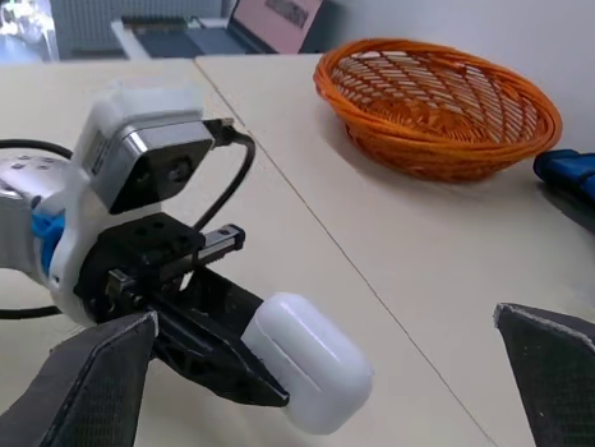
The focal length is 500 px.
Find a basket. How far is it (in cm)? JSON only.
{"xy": [434, 113], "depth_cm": 63.0}
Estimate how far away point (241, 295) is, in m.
0.22
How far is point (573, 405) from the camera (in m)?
0.08
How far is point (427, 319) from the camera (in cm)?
39.2
